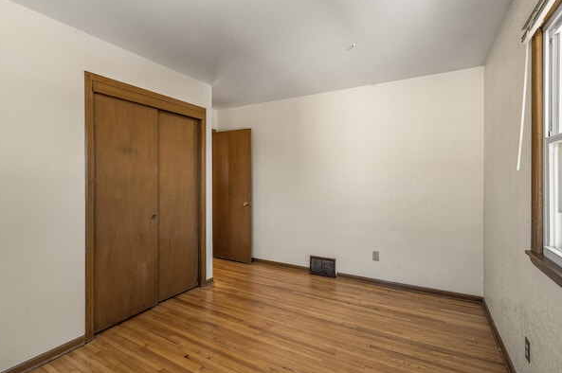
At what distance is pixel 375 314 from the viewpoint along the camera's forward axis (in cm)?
273

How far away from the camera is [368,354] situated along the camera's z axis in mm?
2100

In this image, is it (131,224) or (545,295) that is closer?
(545,295)

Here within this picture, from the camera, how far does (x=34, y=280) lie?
194 centimetres

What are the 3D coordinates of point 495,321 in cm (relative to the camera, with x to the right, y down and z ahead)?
(183, 115, 240)

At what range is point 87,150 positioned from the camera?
2.22 meters

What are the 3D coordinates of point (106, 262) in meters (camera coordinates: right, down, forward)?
(-1.57, 0.68, 2.41)

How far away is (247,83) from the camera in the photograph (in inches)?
135

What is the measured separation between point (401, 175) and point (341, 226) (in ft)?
3.33

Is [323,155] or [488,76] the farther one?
[323,155]

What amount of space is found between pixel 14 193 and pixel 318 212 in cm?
318

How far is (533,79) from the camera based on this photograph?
1467 millimetres

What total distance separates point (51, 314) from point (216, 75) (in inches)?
106

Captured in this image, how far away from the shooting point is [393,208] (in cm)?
342

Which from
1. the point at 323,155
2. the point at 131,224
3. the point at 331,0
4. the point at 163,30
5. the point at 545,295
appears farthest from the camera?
the point at 323,155

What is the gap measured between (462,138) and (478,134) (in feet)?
0.46

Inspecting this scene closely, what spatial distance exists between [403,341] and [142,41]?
336cm

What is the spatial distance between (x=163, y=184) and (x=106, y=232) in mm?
748

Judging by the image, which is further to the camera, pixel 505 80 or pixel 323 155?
pixel 323 155

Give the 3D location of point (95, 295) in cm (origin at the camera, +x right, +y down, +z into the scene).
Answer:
(-160, 94, 232)

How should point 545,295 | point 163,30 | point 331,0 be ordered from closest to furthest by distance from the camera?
point 545,295, point 331,0, point 163,30

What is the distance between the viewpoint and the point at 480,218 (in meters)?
3.01

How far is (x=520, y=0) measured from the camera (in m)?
1.72
